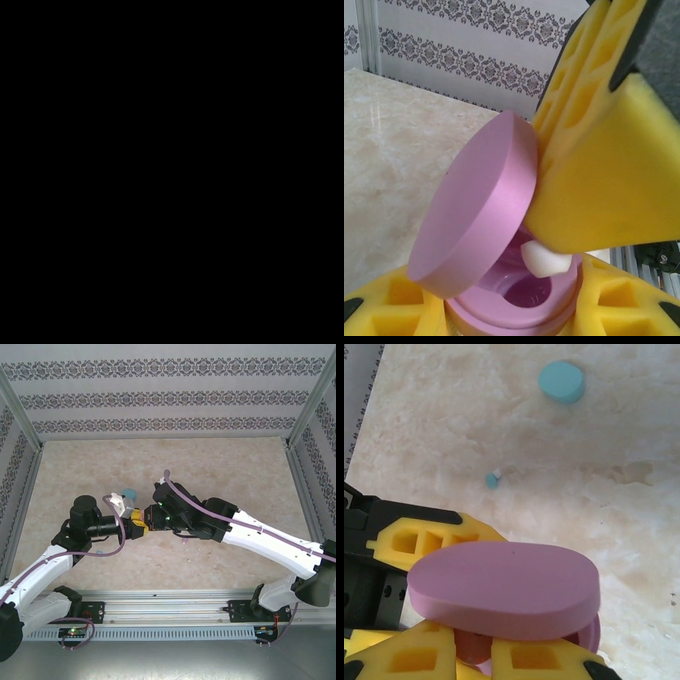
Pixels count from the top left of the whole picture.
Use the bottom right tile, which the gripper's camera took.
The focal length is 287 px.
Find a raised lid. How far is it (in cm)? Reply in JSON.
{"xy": [505, 588], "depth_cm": 7.7}
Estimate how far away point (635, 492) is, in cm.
30.7
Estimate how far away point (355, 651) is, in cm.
10.3
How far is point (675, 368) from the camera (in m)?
0.307
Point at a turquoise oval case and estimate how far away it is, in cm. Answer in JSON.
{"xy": [560, 382], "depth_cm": 34.8}
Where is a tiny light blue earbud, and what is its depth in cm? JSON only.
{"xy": [493, 480], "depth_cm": 38.9}
